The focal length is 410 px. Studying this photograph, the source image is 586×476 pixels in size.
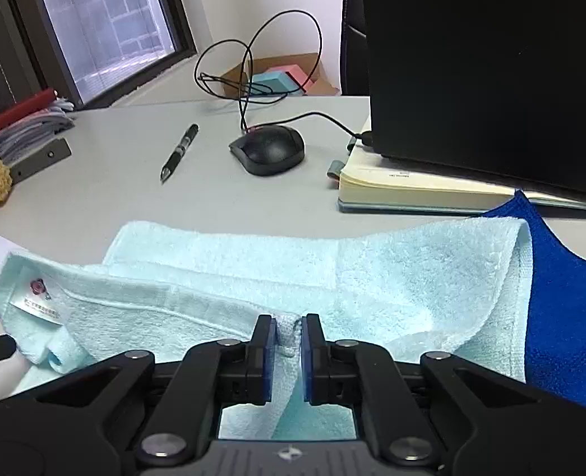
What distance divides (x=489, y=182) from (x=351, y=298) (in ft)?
0.464

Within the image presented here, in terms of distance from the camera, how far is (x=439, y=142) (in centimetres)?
28.4

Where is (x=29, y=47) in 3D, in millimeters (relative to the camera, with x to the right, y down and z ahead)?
(-822, -590, 1024)

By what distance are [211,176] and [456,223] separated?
0.904ft

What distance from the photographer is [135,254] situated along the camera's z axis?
0.306m

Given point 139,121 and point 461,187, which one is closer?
point 461,187

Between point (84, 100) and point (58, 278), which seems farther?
point (84, 100)

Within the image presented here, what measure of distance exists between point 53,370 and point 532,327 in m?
0.263

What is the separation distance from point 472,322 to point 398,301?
2.03 inches

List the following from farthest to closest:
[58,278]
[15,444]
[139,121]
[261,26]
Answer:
1. [261,26]
2. [139,121]
3. [58,278]
4. [15,444]

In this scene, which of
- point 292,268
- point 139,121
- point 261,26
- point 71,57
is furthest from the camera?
point 261,26

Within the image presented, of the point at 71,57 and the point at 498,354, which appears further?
the point at 71,57

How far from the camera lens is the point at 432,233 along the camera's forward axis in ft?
0.765

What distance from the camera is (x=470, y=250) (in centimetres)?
21.1

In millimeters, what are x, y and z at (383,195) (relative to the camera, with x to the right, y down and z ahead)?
(67, -31, 307)

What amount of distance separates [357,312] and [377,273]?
0.035 m

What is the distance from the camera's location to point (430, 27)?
23.7cm

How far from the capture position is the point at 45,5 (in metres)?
1.041

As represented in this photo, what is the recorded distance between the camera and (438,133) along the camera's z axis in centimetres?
28.1

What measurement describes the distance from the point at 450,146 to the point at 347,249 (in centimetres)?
10.7

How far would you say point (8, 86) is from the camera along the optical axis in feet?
3.311

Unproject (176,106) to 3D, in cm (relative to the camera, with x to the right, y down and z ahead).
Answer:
(-19.8, -22.4, 67.4)

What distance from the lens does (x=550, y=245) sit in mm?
225
